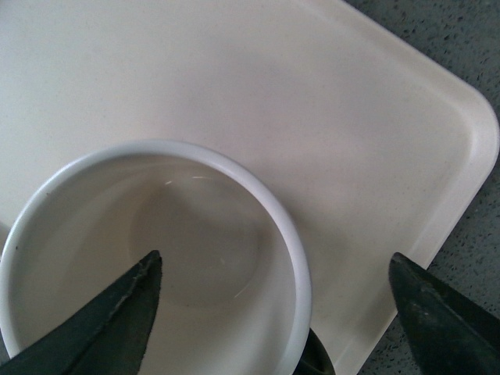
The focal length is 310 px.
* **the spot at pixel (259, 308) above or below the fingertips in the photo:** below
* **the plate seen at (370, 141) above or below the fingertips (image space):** above
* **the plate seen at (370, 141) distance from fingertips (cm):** 11
